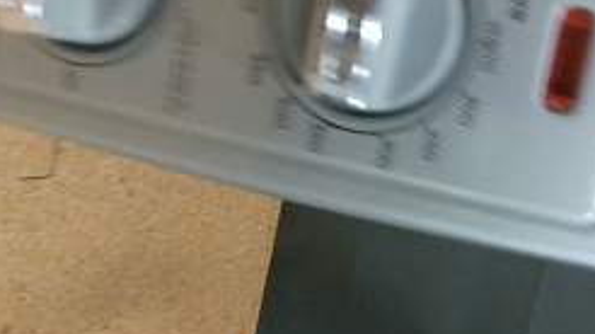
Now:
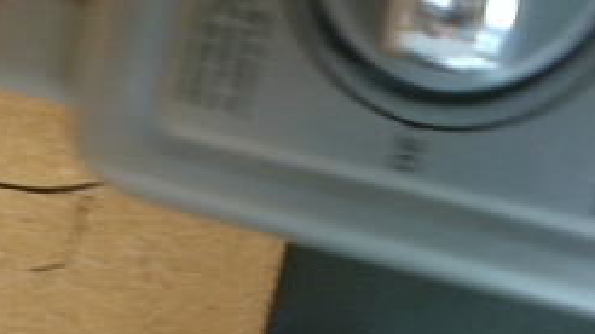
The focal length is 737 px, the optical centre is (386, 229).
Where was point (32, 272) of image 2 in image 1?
[20, 180]
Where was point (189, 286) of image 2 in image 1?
[179, 204]
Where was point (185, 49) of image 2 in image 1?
out of view
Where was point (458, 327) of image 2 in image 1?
[431, 248]
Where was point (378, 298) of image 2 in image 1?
[365, 223]
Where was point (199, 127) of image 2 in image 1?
out of view
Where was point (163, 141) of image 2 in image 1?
out of view
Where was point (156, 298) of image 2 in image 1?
[144, 211]
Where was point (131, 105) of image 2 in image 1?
out of view
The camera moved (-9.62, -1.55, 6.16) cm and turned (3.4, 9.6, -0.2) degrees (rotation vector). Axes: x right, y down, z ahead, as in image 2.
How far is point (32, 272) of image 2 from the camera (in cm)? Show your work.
In image 1: (20, 180)
Lens distortion: small
With the camera's turn undone = (20, 180) rotated by (-3.4, -9.6, 0.2) degrees = (-148, 219)
Parallax in x = -148 - 32 = -180 px
Pixels from centre = -148 - 386 = -534 px
Depth = (focal length * move right - pixels from centre * move ahead) / parallax = (737 * (-9.62) - (-534) * 6.16) / (-180) = (-7089.94 - (-3289.44)) / (-180) = -3800.5 / (-180) = 21.1 cm
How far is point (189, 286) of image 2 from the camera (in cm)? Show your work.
In image 1: (179, 204)
Lens distortion: small
With the camera's turn undone = (179, 204) rotated by (-3.4, -9.6, 0.2) degrees = (38, 247)
Parallax in x = 38 - 189 = -151 px
Pixels from centre = 38 - 386 = -348 px
Depth = (focal length * move right - pixels from centre * move ahead) / parallax = (737 * (-9.62) - (-348) * 6.16) / (-151) = (-7089.94 - (-2143.68)) / (-151) = -4946.26 / (-151) = 32.8 cm
